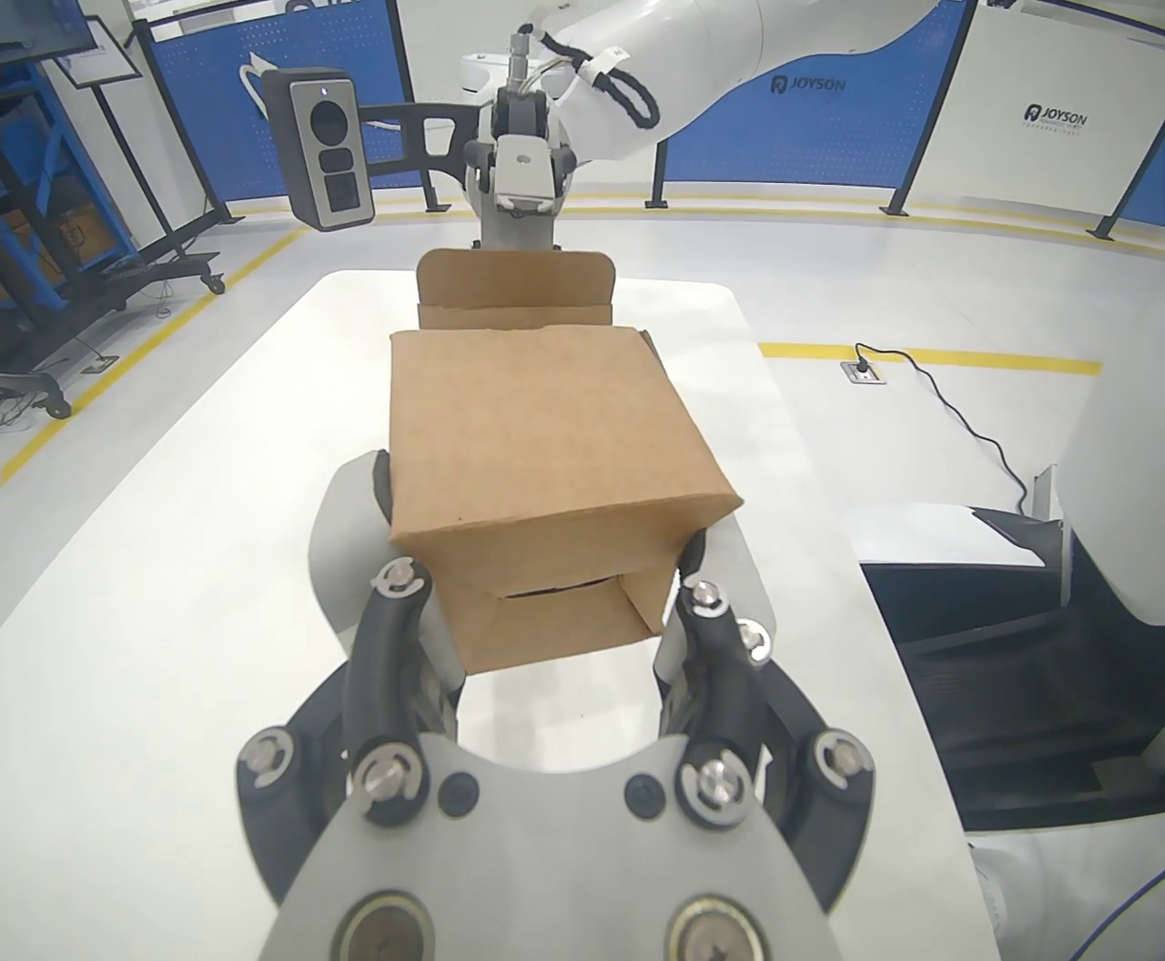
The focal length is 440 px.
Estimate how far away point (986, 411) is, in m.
1.338
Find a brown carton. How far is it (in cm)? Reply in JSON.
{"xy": [556, 475], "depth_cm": 10.7}
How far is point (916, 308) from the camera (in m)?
1.772
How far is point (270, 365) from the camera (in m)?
0.474
